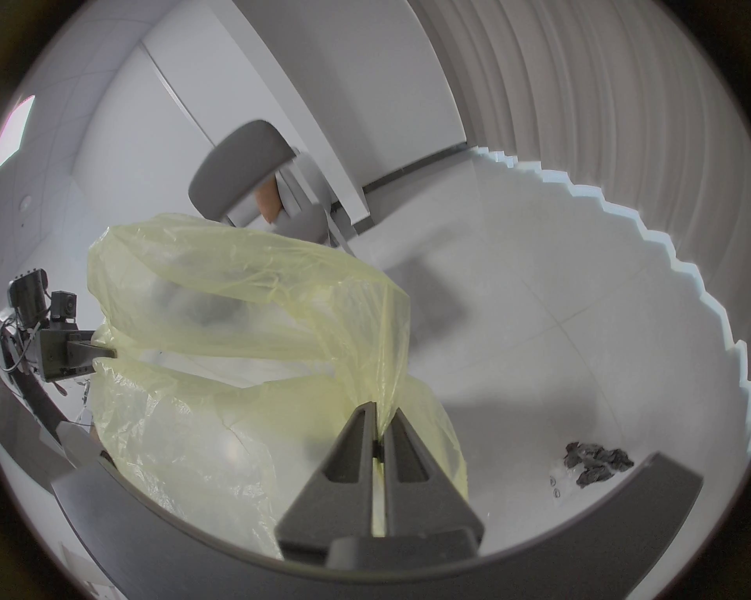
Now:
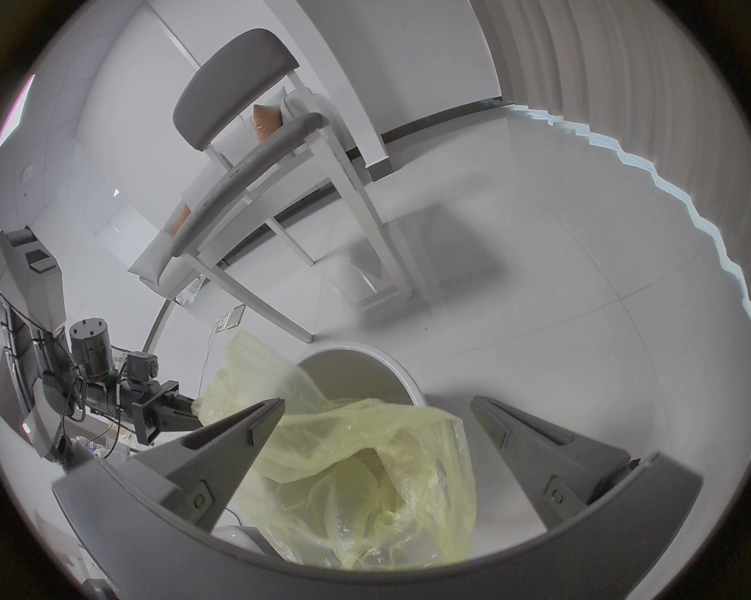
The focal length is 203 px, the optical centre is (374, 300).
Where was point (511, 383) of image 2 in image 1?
[473, 397]
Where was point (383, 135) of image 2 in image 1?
[363, 188]
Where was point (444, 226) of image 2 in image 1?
[419, 279]
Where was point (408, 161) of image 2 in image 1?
[387, 214]
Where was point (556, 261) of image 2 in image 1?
[506, 301]
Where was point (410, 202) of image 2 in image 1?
[391, 257]
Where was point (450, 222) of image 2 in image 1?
[423, 275]
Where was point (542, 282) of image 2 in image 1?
[494, 319]
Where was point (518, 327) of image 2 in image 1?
[476, 356]
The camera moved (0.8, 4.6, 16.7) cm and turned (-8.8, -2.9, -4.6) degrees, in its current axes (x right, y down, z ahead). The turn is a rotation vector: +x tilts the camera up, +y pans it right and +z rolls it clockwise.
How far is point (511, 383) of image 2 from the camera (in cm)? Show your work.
In image 1: (473, 397)
Lens distortion: too large to triangulate
Depth by eye ≈ 31.7 cm
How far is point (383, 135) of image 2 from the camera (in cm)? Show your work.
In image 1: (363, 188)
Lens distortion: too large to triangulate
Depth by eye ≈ 137.9 cm
